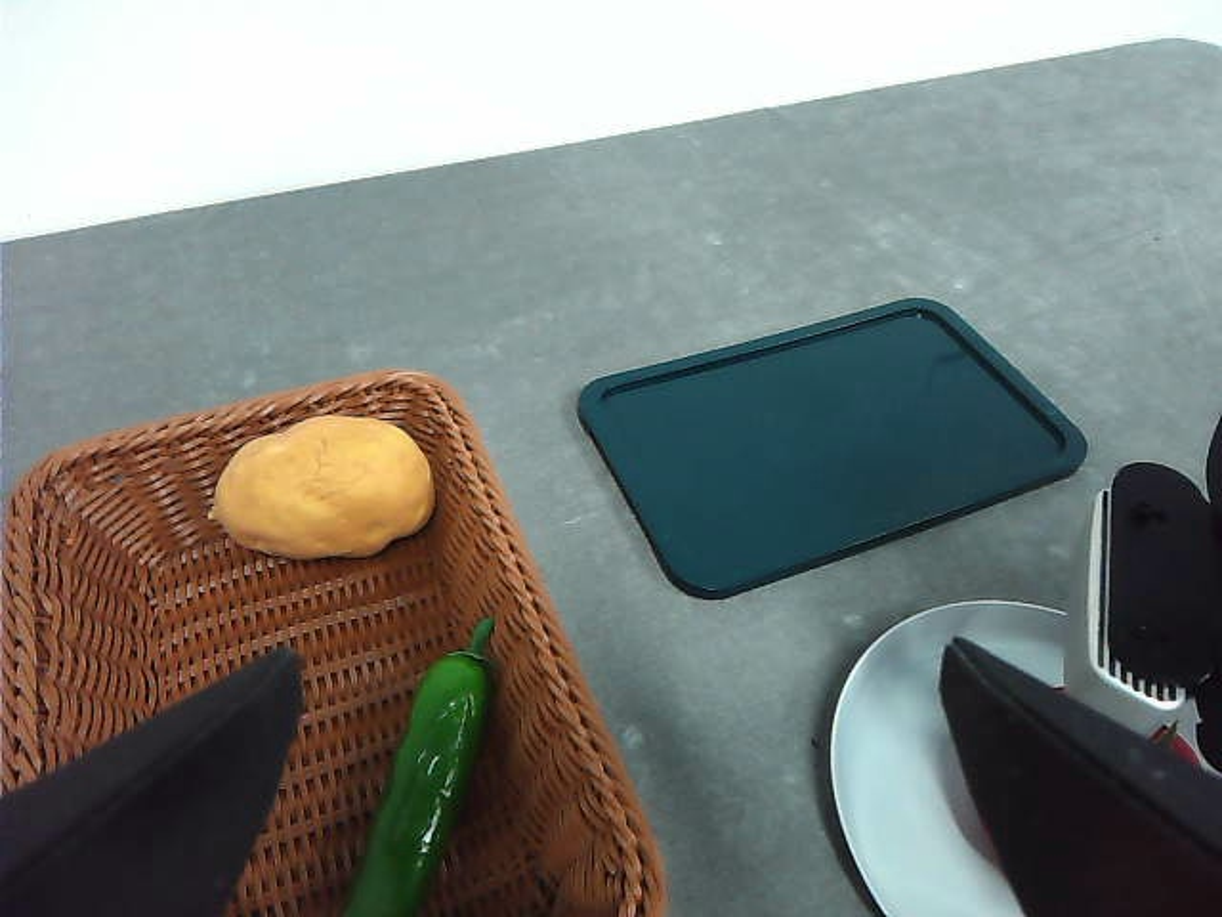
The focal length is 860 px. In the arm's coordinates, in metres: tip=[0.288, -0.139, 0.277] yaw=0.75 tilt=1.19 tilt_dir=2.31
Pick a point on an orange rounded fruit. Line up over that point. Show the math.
Orange rounded fruit: at (323, 484)
Where the gripper would land: below the image
Offset right in the image ~ -0.132 m
Offset up in the image ~ 0.205 m
Image right, in the arm's axes = (cos(yaw), sin(yaw)) = (cos(0.75), sin(0.75)) = (0.732, 0.682)
Image up, in the arm's axes = (-sin(yaw), cos(yaw)) = (-0.682, 0.732)
Move = offset right * image right + offset up * image up = -0.132 * (0.732, 0.682) + 0.205 * (-0.682, 0.732) = (-0.236, 0.060) m
Target = tip + move = (0.288, -0.139) + (-0.236, 0.060) = (0.052, -0.079) m
Length of the move = sqrt((-0.236)**2 + 0.060**2) = 0.244 m
Lined up before the move (within 0.02 m)? 0.244 >= 0.02, so no
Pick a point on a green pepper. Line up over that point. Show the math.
Green pepper: at (432, 774)
Where the gripper would land: below the image
Offset right in the image ~ -0.070 m
Offset up in the image ~ 0.091 m
Image right, in the arm's axes = (cos(yaw), sin(yaw)) = (cos(0.75), sin(0.75)) = (0.732, 0.682)
Image up, in the arm's axes = (-sin(yaw), cos(yaw)) = (-0.682, 0.732)
Move = offset right * image right + offset up * image up = -0.070 * (0.732, 0.682) + 0.091 * (-0.682, 0.732) = (-0.113, 0.019) m
Target = tip + move = (0.288, -0.139) + (-0.113, 0.019) = (0.175, -0.120) m
Length of the move = sqrt((-0.113)**2 + 0.019**2) = 0.115 m
Lined up before the move (within 0.02 m)? 0.115 >= 0.02, so no
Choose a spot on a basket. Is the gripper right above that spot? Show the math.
Basket: at (554, 631)
Where the gripper would land: below the image
Offset right in the image ~ -0.026 m
Offset up in the image ~ 0.139 m
Image right, in the arm's axes = (cos(yaw), sin(yaw)) = (cos(0.75), sin(0.75)) = (0.732, 0.682)
Image up, in the arm's axes = (-sin(yaw), cos(yaw)) = (-0.682, 0.732)
Move = offset right * image right + offset up * image up = -0.026 * (0.732, 0.682) + 0.139 * (-0.682, 0.732) = (-0.114, 0.084) m
Target = tip + move = (0.288, -0.139) + (-0.114, 0.084) = (0.174, -0.055) m
Length of the move = sqrt((-0.114)**2 + 0.084**2) = 0.142 m
Lined up (within 0.02 m)? 0.142 >= 0.02, so no
